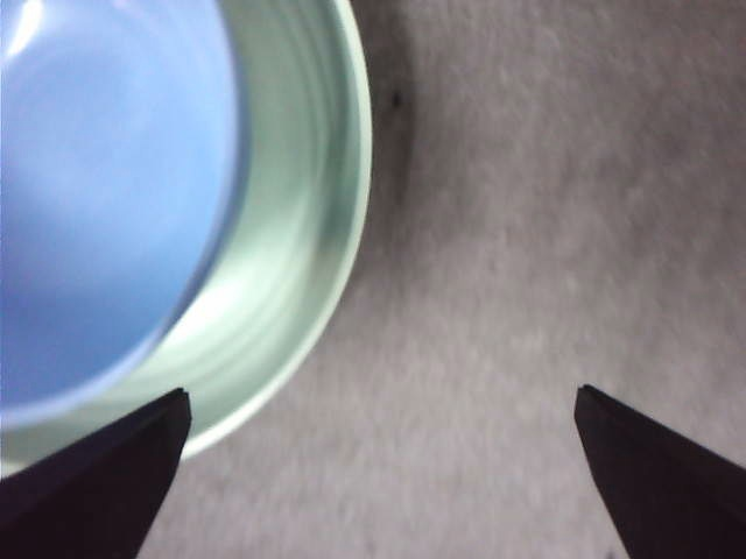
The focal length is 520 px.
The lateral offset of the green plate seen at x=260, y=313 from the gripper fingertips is 4.1 centimeters left.
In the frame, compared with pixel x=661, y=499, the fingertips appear higher.
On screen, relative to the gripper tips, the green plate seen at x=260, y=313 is higher.
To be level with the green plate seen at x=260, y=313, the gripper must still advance 5.3 centimeters.
